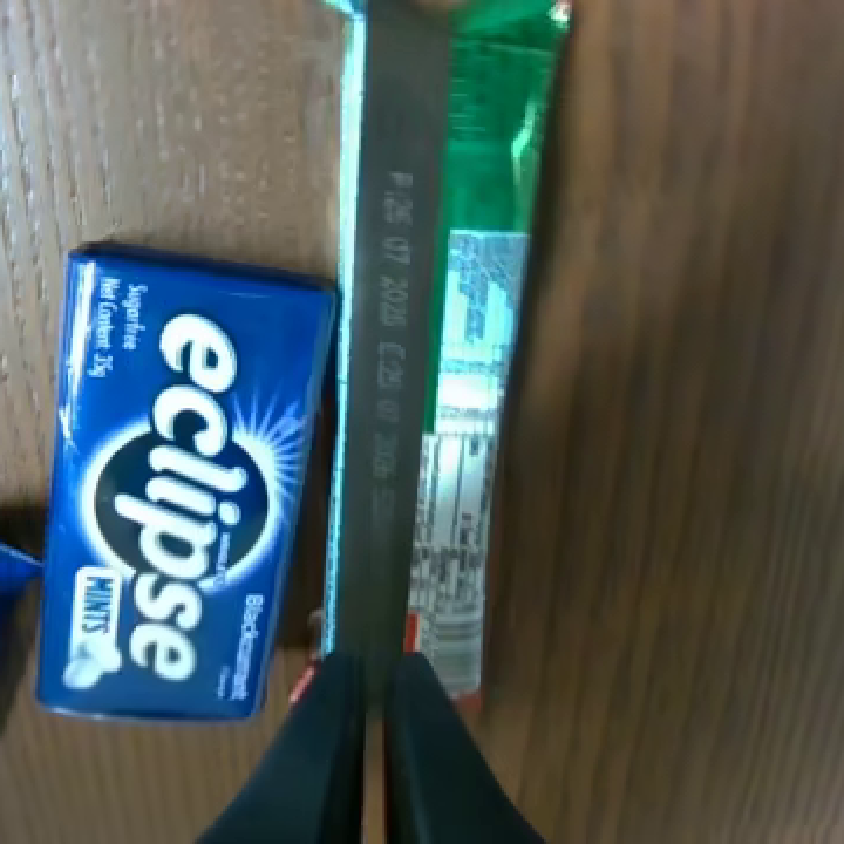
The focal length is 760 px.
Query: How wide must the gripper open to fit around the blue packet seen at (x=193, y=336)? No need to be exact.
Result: 38 mm
